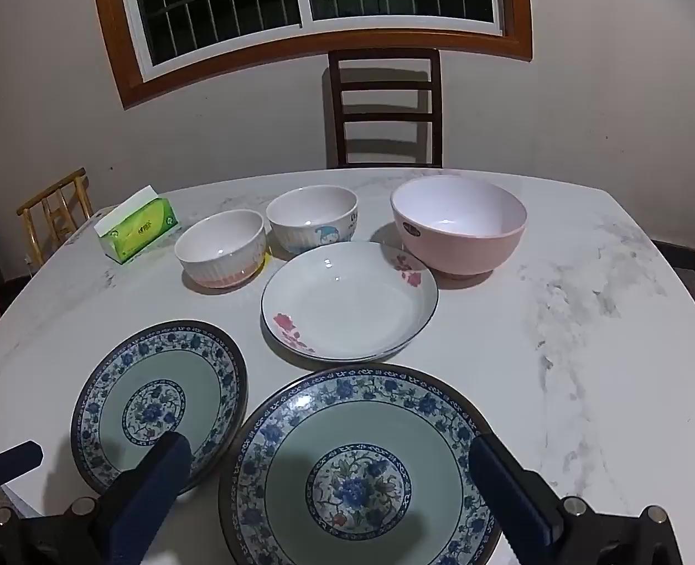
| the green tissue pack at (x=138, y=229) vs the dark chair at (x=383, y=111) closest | green tissue pack |
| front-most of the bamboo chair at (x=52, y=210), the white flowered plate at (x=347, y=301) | white flowered plate |
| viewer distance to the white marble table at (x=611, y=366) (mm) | 260 |
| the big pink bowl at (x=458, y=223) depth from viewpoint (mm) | 417 |
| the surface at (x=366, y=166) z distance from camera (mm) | 1125 |
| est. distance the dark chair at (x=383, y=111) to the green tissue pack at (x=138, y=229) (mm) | 926 |
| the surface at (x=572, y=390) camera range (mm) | 247 |
